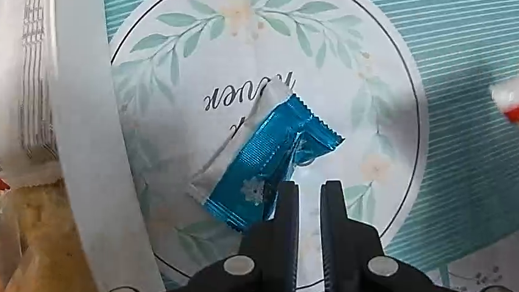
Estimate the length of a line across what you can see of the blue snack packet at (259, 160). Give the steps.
Real size: about 7.7 cm
Edges: (210, 213), (308, 109)
Size in the image = sqrt((308 - 210)^2 + (213 - 109)^2) = 143 px
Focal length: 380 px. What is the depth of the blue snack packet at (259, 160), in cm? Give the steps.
Distance from the camera = focal length * real size / size in the image = 380 * 7.7 / 143 = 20.5 cm
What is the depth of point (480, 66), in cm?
23.8
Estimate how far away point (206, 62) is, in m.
0.214
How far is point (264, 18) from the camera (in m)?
0.221
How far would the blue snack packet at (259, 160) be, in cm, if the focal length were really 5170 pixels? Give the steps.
Distance from the camera = focal length * real size / size in the image = 5170 * 7.7 / 143 = 278.4 cm
